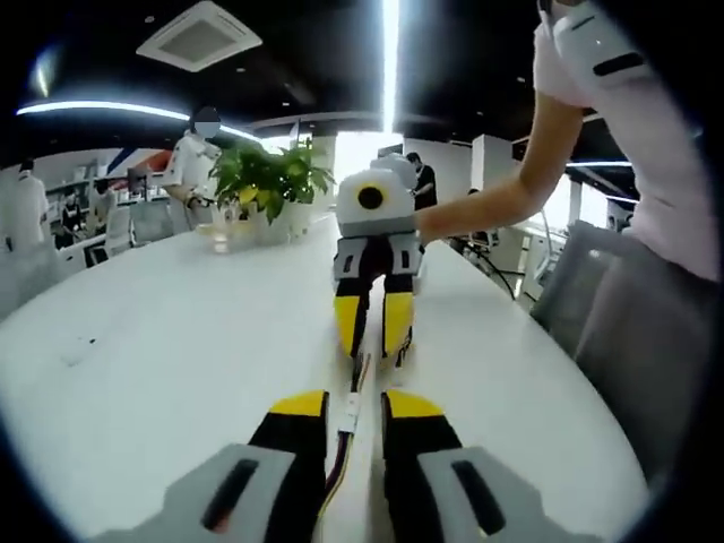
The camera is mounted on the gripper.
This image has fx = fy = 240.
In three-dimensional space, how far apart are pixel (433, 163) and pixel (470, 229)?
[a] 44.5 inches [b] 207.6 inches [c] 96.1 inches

[b]

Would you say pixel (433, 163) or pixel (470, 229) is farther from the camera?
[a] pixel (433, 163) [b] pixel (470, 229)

[a]

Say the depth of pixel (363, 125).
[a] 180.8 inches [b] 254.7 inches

[a]

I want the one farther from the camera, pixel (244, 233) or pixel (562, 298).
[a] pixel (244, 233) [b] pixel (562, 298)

[a]

